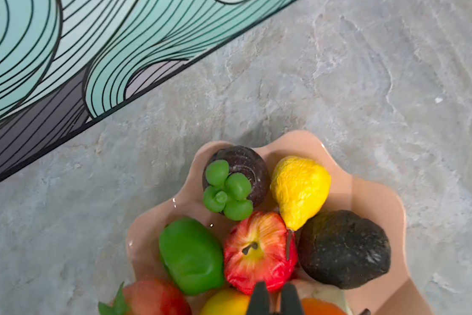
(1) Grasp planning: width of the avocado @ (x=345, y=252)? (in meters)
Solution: 0.072m
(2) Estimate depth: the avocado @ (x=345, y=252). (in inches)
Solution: 8.6in
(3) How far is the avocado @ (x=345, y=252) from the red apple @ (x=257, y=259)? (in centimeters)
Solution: 6.9cm
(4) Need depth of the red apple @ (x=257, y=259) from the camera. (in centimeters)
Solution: 23.0cm
